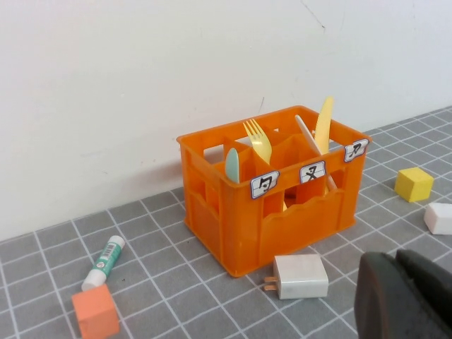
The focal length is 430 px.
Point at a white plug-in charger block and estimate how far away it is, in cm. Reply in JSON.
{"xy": [300, 277], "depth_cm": 47.4}
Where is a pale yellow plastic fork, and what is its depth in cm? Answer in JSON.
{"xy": [258, 137], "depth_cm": 51.1}
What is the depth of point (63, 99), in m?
0.540
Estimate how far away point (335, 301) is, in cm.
47.8
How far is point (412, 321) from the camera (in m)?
0.078
